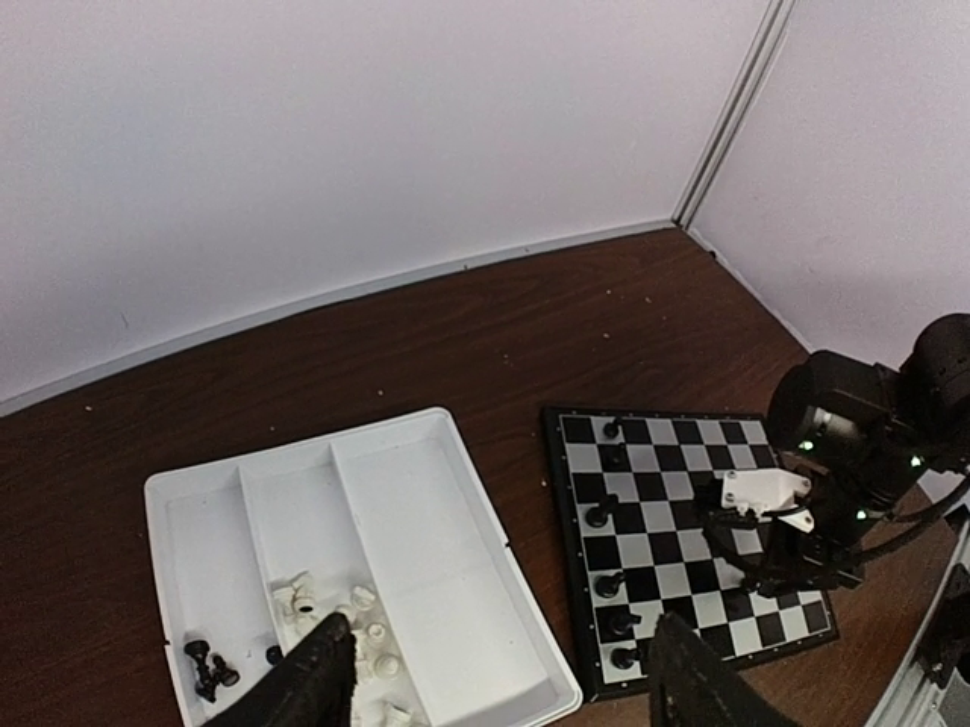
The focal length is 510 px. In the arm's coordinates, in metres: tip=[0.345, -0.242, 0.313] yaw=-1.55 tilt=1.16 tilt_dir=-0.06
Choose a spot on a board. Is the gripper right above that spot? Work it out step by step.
Board: pixel (658, 455)
Spot straight below the gripper: (424, 717)
Offset right in the image ~ 0.211 m
Offset up in the image ~ 0.248 m
Image right, in the arm's axes = (cos(yaw), sin(yaw)) = (cos(-1.55), sin(-1.55)) = (0.021, -1.000)
Image up, in the arm's axes = (-sin(yaw), cos(yaw)) = (1.000, 0.021)
Move = offset right * image right + offset up * image up = 0.211 * (0.021, -1.000) + 0.248 * (1.000, 0.021) = (0.252, -0.206) m
New position = tip + move = (0.345, -0.242) + (0.252, -0.206) = (0.597, -0.448) m
Distance to move = sqrt(0.252**2 + (-0.206)**2) = 0.325 m
Lined up (within 0.02 m)? 0.325 >= 0.02, so no
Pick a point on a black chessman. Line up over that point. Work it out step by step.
Black chessman: pixel (597, 515)
Spot straight below the gripper: (424, 717)
Offset right in the image ~ 0.135 m
Offset up in the image ~ 0.171 m
Image right, in the arm's axes = (cos(yaw), sin(yaw)) = (cos(-1.55), sin(-1.55)) = (0.021, -1.000)
Image up, in the arm's axes = (-sin(yaw), cos(yaw)) = (1.000, 0.021)
Move = offset right * image right + offset up * image up = 0.135 * (0.021, -1.000) + 0.171 * (1.000, 0.021) = (0.174, -0.131) m
New position = tip + move = (0.345, -0.242) + (0.174, -0.131) = (0.519, -0.373) m
Distance to move = sqrt(0.174**2 + (-0.131)**2) = 0.218 m
Lined up to begin with (within 0.02 m)? 0.218 >= 0.02, so no
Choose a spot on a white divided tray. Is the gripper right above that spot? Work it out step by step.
White divided tray: pixel (379, 506)
Spot straight below the gripper: (424, 717)
Offset right in the image ~ -0.050 m
Offset up in the image ~ 0.170 m
Image right, in the arm's axes = (cos(yaw), sin(yaw)) = (cos(-1.55), sin(-1.55)) = (0.021, -1.000)
Image up, in the arm's axes = (-sin(yaw), cos(yaw)) = (1.000, 0.021)
Move = offset right * image right + offset up * image up = -0.050 * (0.021, -1.000) + 0.170 * (1.000, 0.021) = (0.169, 0.054) m
New position = tip + move = (0.345, -0.242) + (0.169, 0.054) = (0.514, -0.188) m
Distance to move = sqrt(0.169**2 + 0.054**2) = 0.177 m
Lined up (within 0.02 m)? 0.177 >= 0.02, so no
